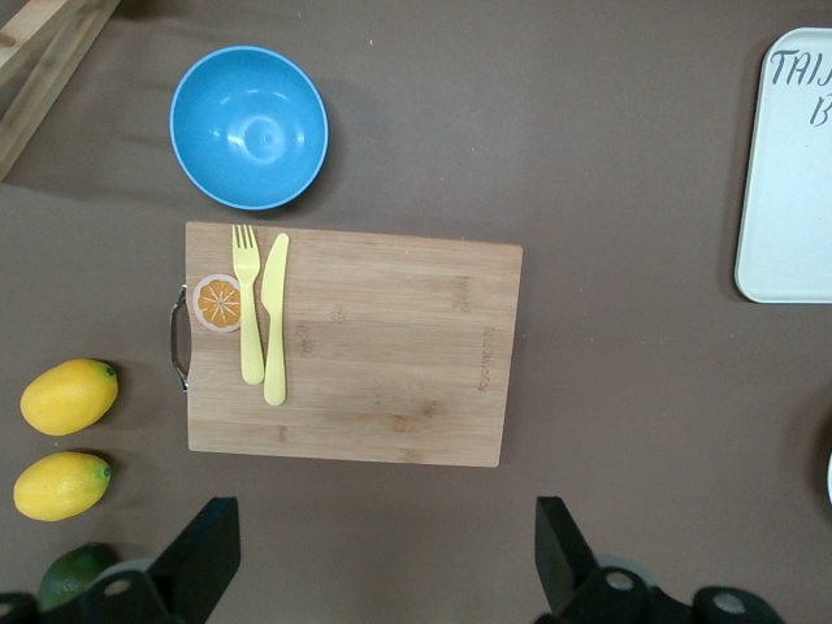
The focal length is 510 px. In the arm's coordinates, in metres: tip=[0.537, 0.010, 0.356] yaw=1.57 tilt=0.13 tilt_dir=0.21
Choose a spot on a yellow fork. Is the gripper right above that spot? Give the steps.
Yellow fork: at (247, 254)
Going straight down, the gripper lands at: (399, 304)
Error right in the image ≈ -0.145 m
Error up in the image ≈ 0.054 m
Image right, in the arm's axes = (cos(yaw), sin(yaw)) = (cos(1.57), sin(1.57)) = (0.001, 1.000)
Image up, in the arm's axes = (-sin(yaw), cos(yaw)) = (-1.000, 0.001)
Move = error right · image right + error up · image up = -0.145 · (0.001, 1.000) + 0.054 · (-1.000, 0.001) = (-0.054, -0.145) m
New position = tip + move = (0.537, 0.010) + (-0.054, -0.145) = (0.483, -0.135) m
Length of the move = √((-0.054)² + (-0.145)²) = 0.155 m
Lined up (within 0.02 m)? 0.155 ≥ 0.02, so no
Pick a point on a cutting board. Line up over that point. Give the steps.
Cutting board: at (399, 321)
Going straight down, the gripper lands at: (399, 304)
Error right in the image ≈ 0.000 m
Error up in the image ≈ -0.017 m
Image right, in the arm's axes = (cos(yaw), sin(yaw)) = (cos(1.57), sin(1.57)) = (0.001, 1.000)
Image up, in the arm's axes = (-sin(yaw), cos(yaw)) = (-1.000, 0.001)
Move = error right · image right + error up · image up = 0.000 · (0.001, 1.000) + (-0.017) · (-1.000, 0.001) = (0.017, 0.000) m
New position = tip + move = (0.537, 0.010) + (0.017, 0.000) = (0.554, 0.010) m
Length of the move = √(0.017² + 0.000²) = 0.017 m
Lined up before moving (within 0.02 m)? 0.017 < 0.02, so yes
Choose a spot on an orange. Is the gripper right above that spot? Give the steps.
Orange: at (217, 291)
Going straight down, the gripper lands at: (399, 304)
Error right in the image ≈ -0.177 m
Error up in the image ≈ 0.018 m
Image right, in the arm's axes = (cos(yaw), sin(yaw)) = (cos(1.57), sin(1.57)) = (0.001, 1.000)
Image up, in the arm's axes = (-sin(yaw), cos(yaw)) = (-1.000, 0.001)
Move = error right · image right + error up · image up = -0.177 · (0.001, 1.000) + 0.018 · (-1.000, 0.001) = (-0.018, -0.177) m
New position = tip + move = (0.537, 0.010) + (-0.018, -0.177) = (0.519, -0.167) m
Length of the move = √((-0.018)² + (-0.177)²) = 0.178 m
Lined up (within 0.02 m)? 0.178 ≥ 0.02, so no
